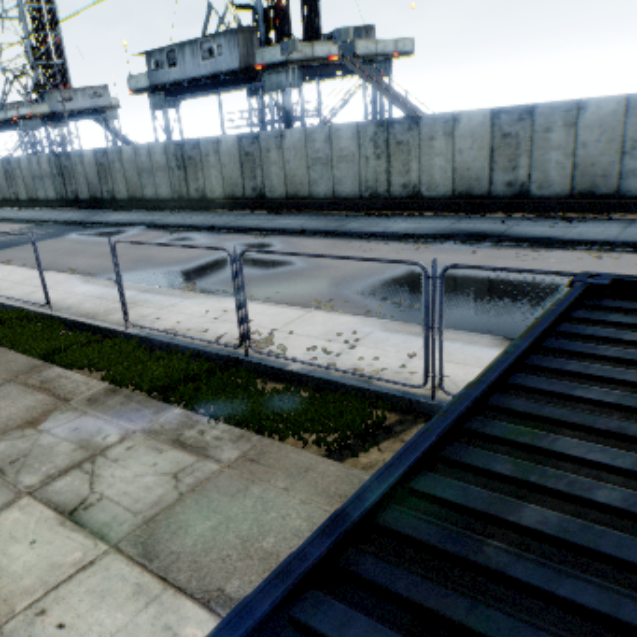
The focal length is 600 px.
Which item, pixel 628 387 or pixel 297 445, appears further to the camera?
pixel 297 445

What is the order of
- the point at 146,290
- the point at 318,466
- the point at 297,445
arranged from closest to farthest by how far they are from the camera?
1. the point at 318,466
2. the point at 297,445
3. the point at 146,290

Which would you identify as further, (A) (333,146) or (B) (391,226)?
(A) (333,146)

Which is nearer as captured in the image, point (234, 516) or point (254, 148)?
point (234, 516)

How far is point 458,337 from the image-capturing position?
1197 cm

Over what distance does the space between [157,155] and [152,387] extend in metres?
22.5

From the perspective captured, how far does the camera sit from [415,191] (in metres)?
23.4

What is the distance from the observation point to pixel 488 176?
21.9m

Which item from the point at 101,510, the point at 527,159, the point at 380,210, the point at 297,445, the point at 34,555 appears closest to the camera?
the point at 34,555

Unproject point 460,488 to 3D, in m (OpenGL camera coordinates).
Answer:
(0.59, -0.74, -2.73)

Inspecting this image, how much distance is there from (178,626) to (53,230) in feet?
93.4

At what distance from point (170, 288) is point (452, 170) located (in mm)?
11284

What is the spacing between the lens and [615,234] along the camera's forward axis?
59.7 feet

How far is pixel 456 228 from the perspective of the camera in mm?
20586

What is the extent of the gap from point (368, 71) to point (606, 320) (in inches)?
1290

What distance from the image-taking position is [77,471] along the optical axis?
26.4 feet

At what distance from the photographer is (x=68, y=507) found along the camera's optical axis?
7262 mm

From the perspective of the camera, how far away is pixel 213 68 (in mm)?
30983

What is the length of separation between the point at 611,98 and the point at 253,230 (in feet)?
40.3

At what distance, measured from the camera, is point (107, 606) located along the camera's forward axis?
225 inches

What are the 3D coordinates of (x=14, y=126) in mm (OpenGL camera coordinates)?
(-29542, 18731, -54430)

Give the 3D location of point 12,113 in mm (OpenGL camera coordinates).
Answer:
(-27726, 18655, -50794)

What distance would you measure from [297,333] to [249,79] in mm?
25569
